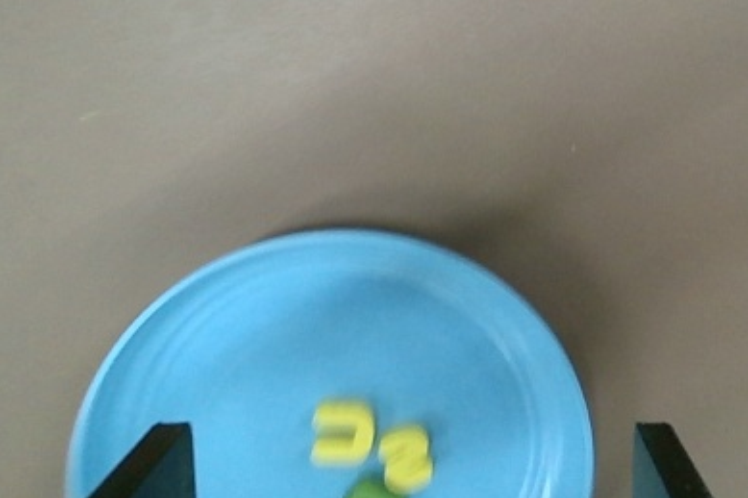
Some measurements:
| fingertip plane to the blue plate located at (293, 322) (m) | 0.13 |
| TCP lateral offset to the blue plate located at (293, 322) (m; count right as positive) | -0.06 |
